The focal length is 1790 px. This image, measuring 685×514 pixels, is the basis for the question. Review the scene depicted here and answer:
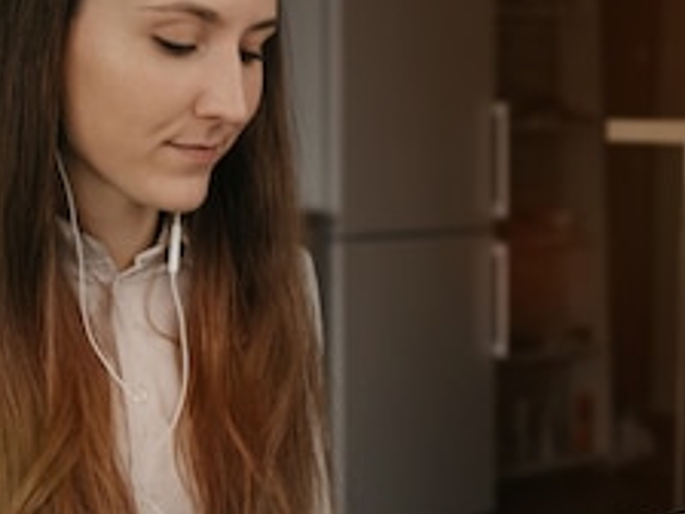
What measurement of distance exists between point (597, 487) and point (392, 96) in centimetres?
158

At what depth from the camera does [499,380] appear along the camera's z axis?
5.82 metres

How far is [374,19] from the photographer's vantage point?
4.94 m

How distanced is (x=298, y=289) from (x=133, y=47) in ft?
1.05

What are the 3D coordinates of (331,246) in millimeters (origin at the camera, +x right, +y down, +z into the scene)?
(-29, -29, 4895)

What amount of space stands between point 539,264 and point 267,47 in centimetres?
421

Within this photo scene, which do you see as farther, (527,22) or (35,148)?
(527,22)

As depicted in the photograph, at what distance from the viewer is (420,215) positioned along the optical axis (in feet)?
16.7

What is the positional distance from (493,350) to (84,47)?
399 centimetres

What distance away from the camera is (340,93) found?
16.0ft

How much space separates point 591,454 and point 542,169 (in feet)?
3.22

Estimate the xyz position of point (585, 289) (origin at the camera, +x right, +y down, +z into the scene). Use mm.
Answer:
(807, 107, 5892)

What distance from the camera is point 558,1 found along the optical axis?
5.84 metres

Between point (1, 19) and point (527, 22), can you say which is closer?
point (1, 19)

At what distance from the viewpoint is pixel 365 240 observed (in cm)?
495

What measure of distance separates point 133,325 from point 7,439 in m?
0.21

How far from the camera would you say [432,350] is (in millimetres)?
5156

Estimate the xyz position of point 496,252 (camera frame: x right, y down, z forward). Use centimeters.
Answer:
(46, -1, 534)

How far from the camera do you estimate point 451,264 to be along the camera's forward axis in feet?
17.0

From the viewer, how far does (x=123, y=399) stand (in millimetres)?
1528
